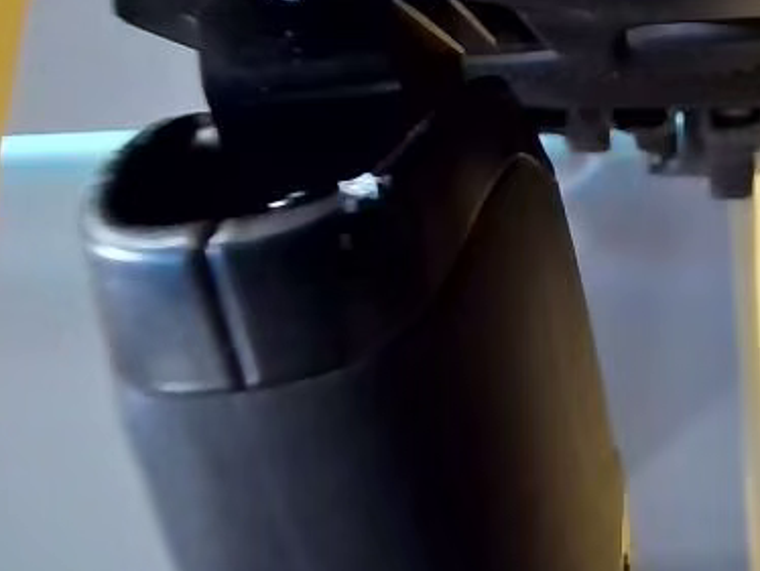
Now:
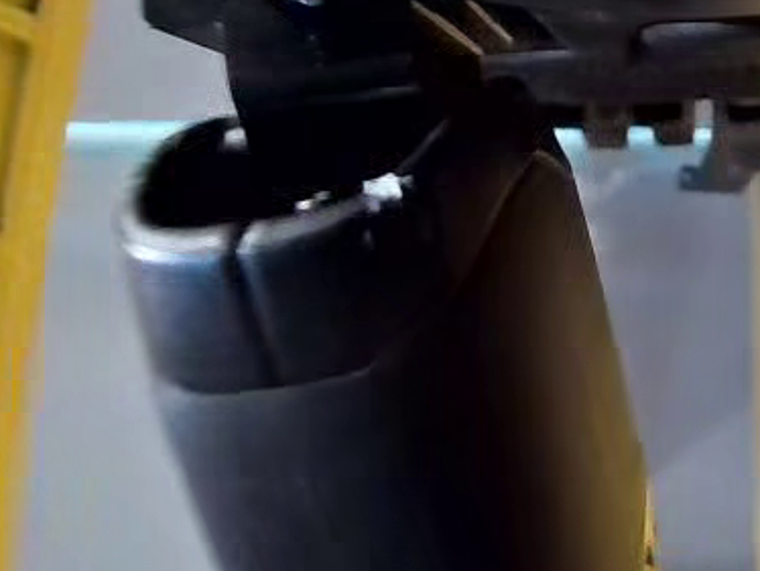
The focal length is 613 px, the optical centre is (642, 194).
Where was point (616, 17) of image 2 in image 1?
on the gripper
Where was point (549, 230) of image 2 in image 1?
on the gripper
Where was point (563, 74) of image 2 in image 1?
on the gripper
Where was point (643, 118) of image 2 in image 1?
on the gripper
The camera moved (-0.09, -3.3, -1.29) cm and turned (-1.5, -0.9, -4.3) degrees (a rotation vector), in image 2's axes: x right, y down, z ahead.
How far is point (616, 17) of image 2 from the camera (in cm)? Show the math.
Same point in image 1: it moves with the camera, so can't triangulate
Depth ≈ 6.7 cm
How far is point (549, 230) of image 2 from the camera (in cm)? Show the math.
Same point in image 1: it moves with the camera, so can't triangulate
Depth ≈ 7.4 cm
